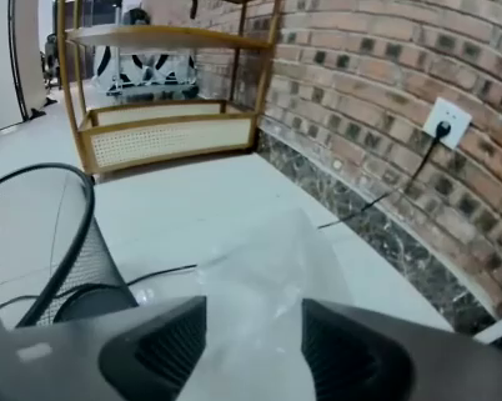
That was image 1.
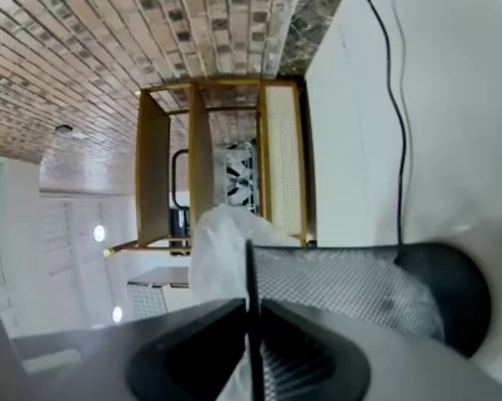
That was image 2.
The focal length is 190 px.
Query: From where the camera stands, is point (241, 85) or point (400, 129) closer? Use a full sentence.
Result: The nearer to the camera, of point (241, 85) and point (400, 129), is point (400, 129).
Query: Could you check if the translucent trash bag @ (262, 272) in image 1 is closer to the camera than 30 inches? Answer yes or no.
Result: yes
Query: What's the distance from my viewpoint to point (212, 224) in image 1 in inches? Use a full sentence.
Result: The camera sees point (212, 224) in image 1 at a depth of 19 inches.
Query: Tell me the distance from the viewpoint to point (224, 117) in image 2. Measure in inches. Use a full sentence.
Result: The depth at point (224, 117) in image 2 is 44 inches.
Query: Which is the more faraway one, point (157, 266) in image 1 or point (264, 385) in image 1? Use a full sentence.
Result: Looking at point (157, 266) in image 1 and point (264, 385) in image 1, the one further back is point (157, 266) in image 1.
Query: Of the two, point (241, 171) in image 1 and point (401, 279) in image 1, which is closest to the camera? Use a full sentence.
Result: From the camera's viewpoint, the closer of point (241, 171) in image 1 and point (401, 279) in image 1 is point (401, 279) in image 1.
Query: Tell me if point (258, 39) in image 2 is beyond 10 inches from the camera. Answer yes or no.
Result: yes
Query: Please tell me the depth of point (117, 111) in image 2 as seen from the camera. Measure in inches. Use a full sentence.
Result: The z-distance from the camera to point (117, 111) in image 2 is 35 inches.
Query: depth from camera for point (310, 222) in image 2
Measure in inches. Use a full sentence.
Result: The distance from the camera to point (310, 222) in image 2 comes out to 28 inches.
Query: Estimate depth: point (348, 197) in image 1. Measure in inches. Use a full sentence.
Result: From the lens, point (348, 197) in image 1 is about 22 inches away.
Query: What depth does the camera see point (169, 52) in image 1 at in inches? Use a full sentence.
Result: Point (169, 52) in image 1 sits 43 inches from the camera.
